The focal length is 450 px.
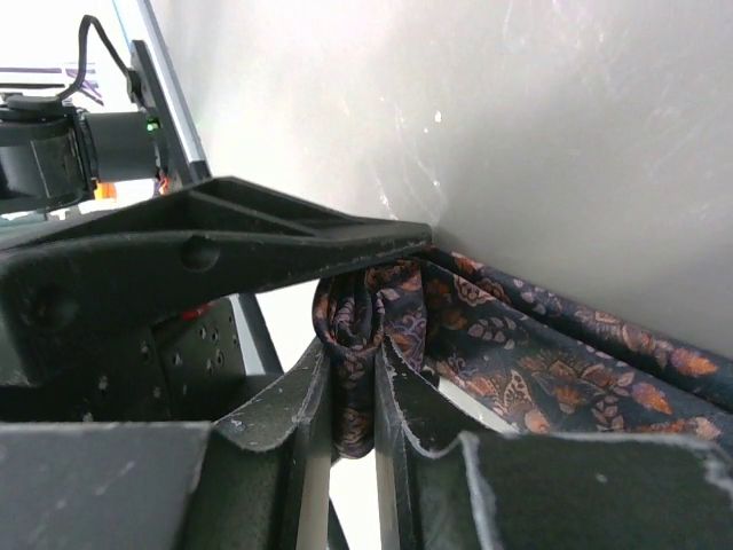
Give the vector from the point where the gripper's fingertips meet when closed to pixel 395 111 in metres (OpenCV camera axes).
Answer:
(0.014, -0.080, 0.012)

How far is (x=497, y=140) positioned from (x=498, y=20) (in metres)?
0.031

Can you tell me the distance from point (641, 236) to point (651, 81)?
33mm

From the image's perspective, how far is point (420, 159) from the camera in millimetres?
156

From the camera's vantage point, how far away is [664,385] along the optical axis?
0.325ft

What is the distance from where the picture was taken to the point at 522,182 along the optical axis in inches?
4.89

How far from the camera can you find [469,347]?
14.4 centimetres

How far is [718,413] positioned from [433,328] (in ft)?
0.261

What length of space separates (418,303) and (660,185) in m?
0.071

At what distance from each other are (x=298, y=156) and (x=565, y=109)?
0.149 meters

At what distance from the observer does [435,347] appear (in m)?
0.154

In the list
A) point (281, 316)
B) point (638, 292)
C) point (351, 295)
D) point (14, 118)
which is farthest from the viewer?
point (14, 118)

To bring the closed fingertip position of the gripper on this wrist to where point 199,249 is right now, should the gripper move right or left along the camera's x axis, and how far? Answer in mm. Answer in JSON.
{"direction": "left", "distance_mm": 38}

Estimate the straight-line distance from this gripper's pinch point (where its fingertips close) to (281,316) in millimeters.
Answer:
162

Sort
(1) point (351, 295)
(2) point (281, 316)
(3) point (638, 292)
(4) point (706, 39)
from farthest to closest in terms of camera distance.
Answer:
(2) point (281, 316)
(1) point (351, 295)
(3) point (638, 292)
(4) point (706, 39)

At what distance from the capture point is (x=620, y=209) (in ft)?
0.340

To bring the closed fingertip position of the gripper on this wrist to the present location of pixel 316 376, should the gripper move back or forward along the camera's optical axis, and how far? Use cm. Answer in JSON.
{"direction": "back", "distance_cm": 4.6}

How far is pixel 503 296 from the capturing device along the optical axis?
0.135 meters

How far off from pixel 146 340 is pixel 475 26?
13.1 cm

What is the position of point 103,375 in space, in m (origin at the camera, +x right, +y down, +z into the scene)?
(-0.068, 0.025, 0.115)

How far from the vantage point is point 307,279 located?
128mm

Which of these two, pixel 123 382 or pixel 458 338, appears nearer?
pixel 123 382

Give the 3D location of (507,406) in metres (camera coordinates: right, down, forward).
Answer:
(0.043, 0.039, 0.137)

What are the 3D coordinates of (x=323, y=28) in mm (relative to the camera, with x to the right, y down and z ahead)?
(-18, -104, 185)

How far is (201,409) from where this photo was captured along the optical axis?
0.160 metres

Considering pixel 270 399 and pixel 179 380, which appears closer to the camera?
pixel 270 399

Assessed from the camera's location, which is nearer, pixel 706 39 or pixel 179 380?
pixel 706 39
